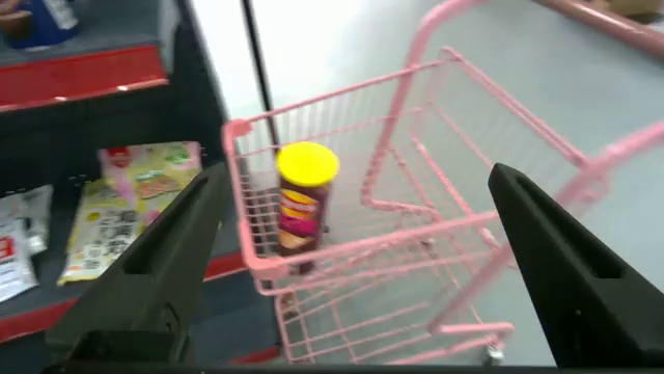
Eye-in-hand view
Give me the signed offset of the yellow lid from the camera along each of the axes x right, y up, z backward, in millimeters. -> -24, 26, -383
Give the position of the pink cart in the camera frame (x right, y up, z backward), in millimeters. -> 164, -384, -1075
